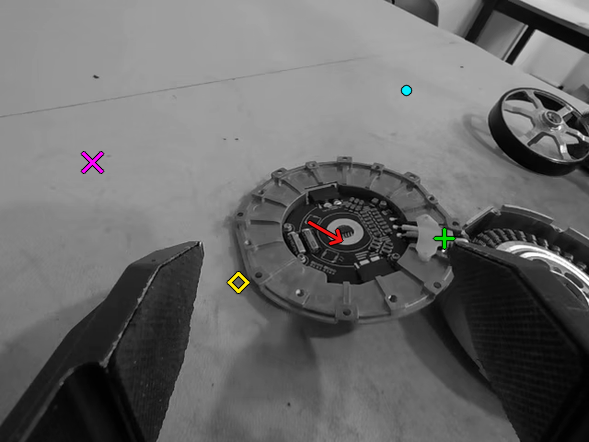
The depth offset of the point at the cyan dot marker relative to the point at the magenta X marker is 14 cm.
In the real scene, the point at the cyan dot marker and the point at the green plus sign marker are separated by 20 cm, point to point.
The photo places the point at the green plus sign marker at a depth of 12 cm.
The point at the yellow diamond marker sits 12 cm from the camera.
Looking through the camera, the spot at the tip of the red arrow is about 13 cm away.
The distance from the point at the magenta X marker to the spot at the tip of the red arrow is 10 cm.
